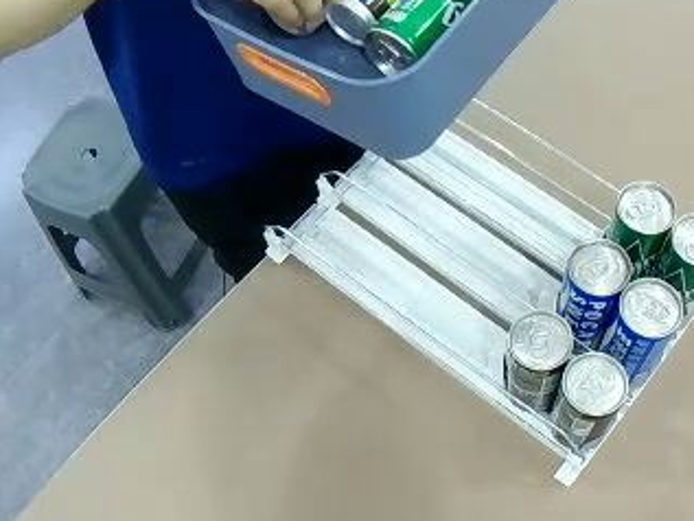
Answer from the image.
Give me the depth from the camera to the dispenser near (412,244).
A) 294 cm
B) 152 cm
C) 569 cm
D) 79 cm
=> D
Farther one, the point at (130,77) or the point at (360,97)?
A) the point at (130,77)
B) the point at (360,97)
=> A
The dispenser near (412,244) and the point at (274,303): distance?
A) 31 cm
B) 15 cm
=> B
